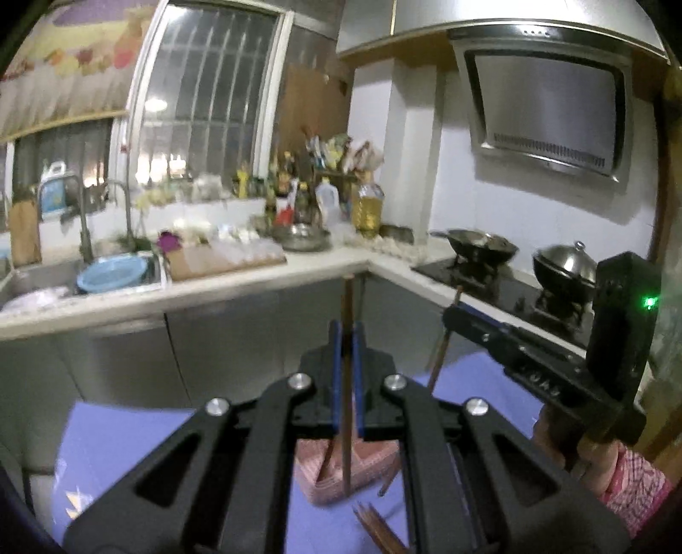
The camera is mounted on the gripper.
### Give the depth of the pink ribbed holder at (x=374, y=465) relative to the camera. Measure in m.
0.286

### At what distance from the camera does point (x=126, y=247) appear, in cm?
72.1

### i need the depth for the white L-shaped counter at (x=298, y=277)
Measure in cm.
82.5

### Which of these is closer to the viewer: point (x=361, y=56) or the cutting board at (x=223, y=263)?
cutting board at (x=223, y=263)

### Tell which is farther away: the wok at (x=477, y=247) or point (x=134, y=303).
wok at (x=477, y=247)

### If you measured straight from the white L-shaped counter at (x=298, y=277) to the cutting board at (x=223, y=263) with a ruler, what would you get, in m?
0.242

